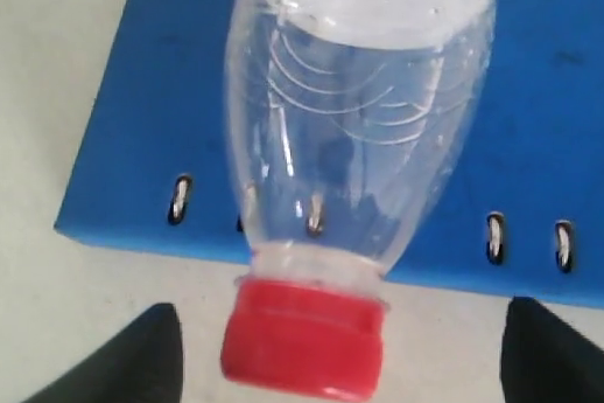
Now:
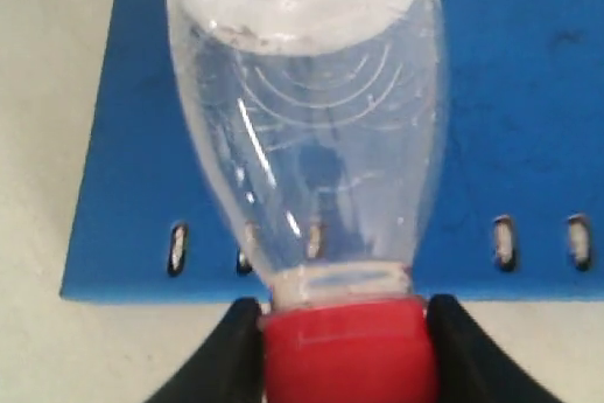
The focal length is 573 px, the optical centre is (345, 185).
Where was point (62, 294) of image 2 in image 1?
[56, 227]
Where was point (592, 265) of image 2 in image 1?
[573, 268]
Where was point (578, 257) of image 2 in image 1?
[563, 259]
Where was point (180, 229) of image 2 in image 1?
[184, 181]
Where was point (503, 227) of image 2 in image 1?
[495, 222]
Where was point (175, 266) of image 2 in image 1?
[175, 215]
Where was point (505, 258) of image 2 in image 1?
[495, 251]
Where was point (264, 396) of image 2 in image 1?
on the gripper
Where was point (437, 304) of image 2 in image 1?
on the gripper
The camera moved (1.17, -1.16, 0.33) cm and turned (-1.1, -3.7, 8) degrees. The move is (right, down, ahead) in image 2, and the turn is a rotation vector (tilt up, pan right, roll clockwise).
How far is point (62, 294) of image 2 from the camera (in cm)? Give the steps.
Same point in image 1: (56, 227)
Lens distortion: small
Corrected for the turn = (56, 227) rotated by (1.1, 3.7, -8) degrees = (109, 251)
Shift in x = 109 - 62 = 47 px
Pixels from centre = 109 - 345 = -236 px
Depth = (focal length * move right - pixels from centre * move ahead) / shift = (573 * 1.17 - (-236) * 0.33) / 47 = (670.41 - (-77.88)) / 47 = 748.29 / 47 = 15.9 cm
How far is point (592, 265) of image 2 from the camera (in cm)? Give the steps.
Same point in image 1: (573, 268)
Lens distortion: small
Corrected for the turn = (573, 268) rotated by (1.1, 3.7, -8) degrees = (625, 223)
Shift in y = 223 - 265 = -42 px
Pixels from centre = 223 - 185 = 38 px
Depth = (focal length * move down - pixels from centre * move ahead) / shift = (573 * (-1.16) - 38 * 0.33) / (-42) = (-664.68 - 12.54) / (-42) = -677.22 / (-42) = 16.1 cm
